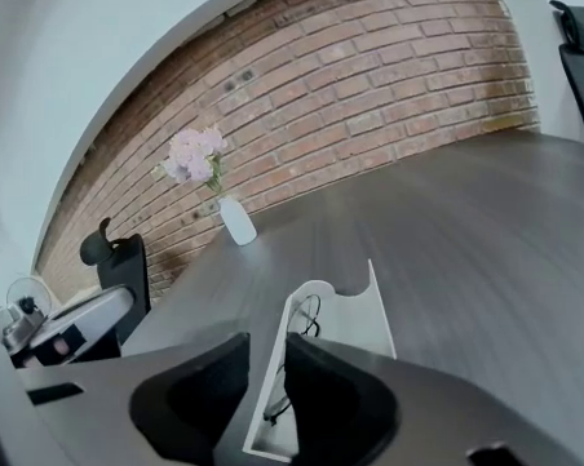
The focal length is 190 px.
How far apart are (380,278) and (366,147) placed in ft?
1.693

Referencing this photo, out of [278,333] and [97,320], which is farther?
[278,333]

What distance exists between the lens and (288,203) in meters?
0.659

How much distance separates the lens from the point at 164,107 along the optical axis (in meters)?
0.586

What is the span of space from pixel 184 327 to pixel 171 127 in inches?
28.63

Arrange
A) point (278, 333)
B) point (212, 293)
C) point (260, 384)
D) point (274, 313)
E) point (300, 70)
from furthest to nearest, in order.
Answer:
point (300, 70)
point (212, 293)
point (274, 313)
point (278, 333)
point (260, 384)

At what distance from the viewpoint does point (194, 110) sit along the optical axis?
59.0 centimetres

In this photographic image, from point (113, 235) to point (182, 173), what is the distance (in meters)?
1.060

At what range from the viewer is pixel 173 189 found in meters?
0.743

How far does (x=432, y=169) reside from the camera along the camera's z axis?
430 millimetres

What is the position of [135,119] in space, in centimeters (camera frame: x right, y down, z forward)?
(-65.1, -49.5, 60.8)

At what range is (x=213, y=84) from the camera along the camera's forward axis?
54.5 cm

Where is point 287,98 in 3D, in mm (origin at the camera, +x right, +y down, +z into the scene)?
(-7, -429, 556)

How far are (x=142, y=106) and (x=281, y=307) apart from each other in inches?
36.13

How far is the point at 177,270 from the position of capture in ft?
3.141

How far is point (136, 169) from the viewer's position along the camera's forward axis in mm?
715

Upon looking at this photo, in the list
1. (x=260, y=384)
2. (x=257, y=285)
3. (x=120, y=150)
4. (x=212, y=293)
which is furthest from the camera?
(x=120, y=150)

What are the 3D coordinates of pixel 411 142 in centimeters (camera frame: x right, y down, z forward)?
(39.7, -29.6, 57.0)

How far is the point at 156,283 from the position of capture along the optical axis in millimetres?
1045

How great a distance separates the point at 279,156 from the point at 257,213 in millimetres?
218

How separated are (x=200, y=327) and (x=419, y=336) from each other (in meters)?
0.290

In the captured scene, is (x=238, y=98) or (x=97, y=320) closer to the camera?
(x=97, y=320)

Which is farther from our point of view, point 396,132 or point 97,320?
point 396,132
